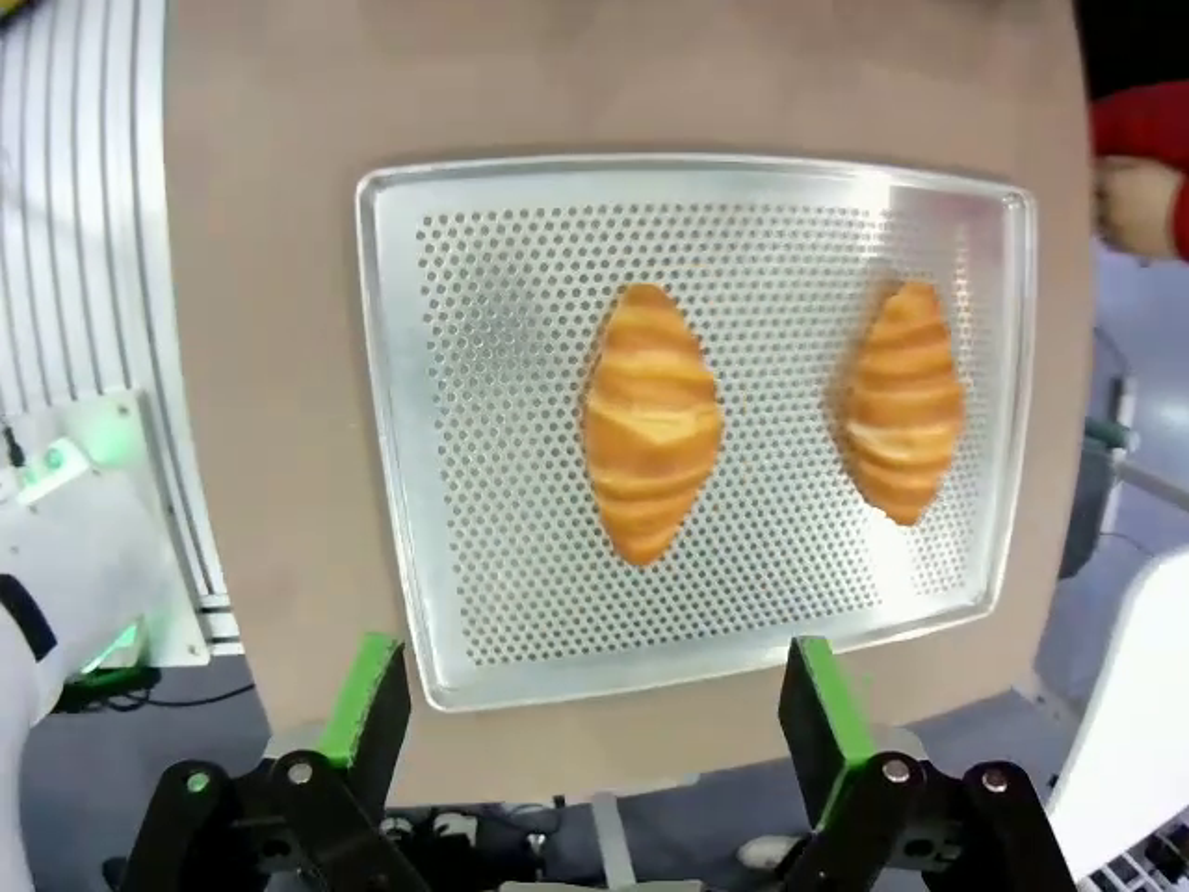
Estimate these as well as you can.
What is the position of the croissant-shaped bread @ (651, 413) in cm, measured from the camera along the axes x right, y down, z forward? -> (2.6, -2.1, 31.3)
